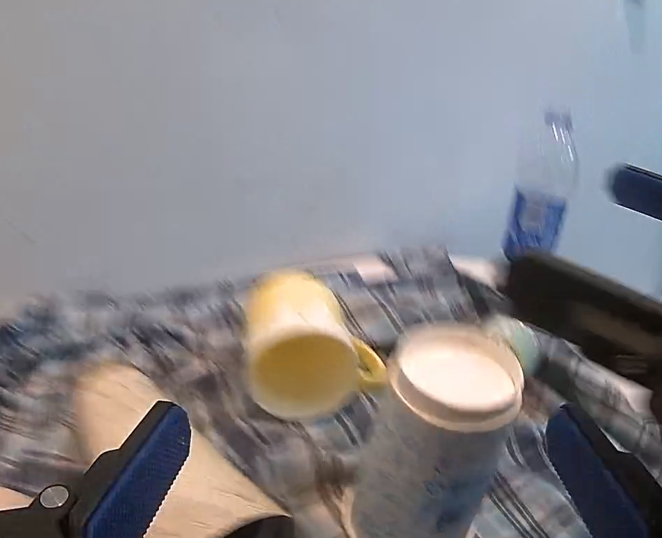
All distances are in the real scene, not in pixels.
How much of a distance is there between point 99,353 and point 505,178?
603 mm

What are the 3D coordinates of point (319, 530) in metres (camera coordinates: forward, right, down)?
(0.234, -0.010, 0.163)

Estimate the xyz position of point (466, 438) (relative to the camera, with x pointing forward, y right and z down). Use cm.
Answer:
(16.6, 5.7, 7.2)

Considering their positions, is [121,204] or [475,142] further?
[475,142]

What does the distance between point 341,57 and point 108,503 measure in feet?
1.54

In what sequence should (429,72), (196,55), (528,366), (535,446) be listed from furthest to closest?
1. (429,72)
2. (196,55)
3. (528,366)
4. (535,446)

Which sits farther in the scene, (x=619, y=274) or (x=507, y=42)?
(x=619, y=274)

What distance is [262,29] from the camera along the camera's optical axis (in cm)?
38.7

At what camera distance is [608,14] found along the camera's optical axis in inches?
22.14

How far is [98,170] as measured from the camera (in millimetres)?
379

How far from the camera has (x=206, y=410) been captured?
31.6 centimetres

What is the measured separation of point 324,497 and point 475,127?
20.07 inches

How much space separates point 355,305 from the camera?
42.6 cm

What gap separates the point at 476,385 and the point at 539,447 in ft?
0.57

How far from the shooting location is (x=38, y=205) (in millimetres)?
361

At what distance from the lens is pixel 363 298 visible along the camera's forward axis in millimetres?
433

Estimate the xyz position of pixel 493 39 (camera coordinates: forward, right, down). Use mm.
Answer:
(502, 217, -318)

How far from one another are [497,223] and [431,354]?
1.741 feet

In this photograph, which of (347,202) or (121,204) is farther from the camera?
(347,202)

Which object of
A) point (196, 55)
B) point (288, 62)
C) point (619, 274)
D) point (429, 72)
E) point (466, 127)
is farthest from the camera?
point (619, 274)

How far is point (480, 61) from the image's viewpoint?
51.3 centimetres

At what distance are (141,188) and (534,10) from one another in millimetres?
581

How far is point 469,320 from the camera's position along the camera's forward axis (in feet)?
1.35
